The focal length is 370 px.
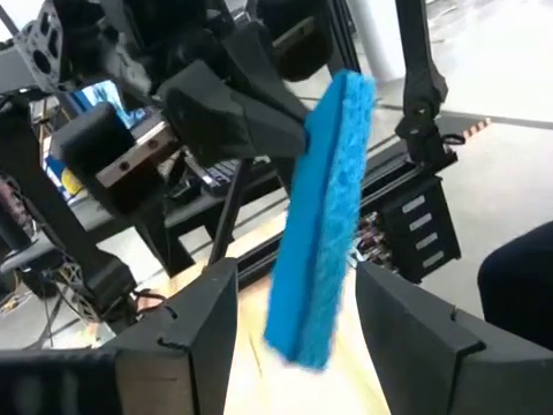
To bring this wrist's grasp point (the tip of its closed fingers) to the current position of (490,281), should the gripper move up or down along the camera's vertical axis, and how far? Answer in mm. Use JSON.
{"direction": "down", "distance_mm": 125}

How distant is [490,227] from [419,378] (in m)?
1.682

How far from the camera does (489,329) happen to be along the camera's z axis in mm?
67

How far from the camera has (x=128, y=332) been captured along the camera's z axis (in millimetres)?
64

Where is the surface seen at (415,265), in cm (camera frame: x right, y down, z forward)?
(24.4, 10.3, 66.4)

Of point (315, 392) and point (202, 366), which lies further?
point (315, 392)

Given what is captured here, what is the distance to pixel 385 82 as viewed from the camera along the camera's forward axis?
3754 millimetres

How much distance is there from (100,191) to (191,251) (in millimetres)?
690

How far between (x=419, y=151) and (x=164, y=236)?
1.912 feet

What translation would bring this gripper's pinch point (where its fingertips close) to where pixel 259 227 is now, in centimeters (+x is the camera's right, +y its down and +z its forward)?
(-3.9, 1.8, 58.8)

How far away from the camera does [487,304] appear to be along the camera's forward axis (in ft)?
2.506

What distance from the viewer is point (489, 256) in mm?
750

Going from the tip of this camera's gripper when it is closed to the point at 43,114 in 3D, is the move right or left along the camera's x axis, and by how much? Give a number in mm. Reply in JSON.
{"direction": "left", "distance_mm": 285}

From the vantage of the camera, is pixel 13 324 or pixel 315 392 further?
pixel 13 324

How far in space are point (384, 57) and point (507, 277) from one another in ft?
11.186

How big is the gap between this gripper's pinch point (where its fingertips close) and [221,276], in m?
0.027

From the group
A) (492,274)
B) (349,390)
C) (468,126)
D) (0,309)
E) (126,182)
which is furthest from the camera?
(0,309)

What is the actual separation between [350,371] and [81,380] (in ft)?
1.577

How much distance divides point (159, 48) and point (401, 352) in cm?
22.3

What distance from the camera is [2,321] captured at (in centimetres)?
298.9

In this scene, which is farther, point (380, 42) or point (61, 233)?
point (380, 42)

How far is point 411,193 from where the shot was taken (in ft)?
2.029

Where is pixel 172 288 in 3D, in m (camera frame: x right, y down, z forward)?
(-0.191, 0.149, 0.676)

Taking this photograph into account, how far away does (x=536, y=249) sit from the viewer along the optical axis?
684 millimetres

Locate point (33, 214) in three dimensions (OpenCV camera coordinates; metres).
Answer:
(-0.323, 0.010, 0.484)

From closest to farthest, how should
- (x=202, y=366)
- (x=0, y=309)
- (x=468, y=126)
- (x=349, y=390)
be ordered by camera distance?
(x=202, y=366) < (x=349, y=390) < (x=468, y=126) < (x=0, y=309)

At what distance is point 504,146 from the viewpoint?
2032 millimetres
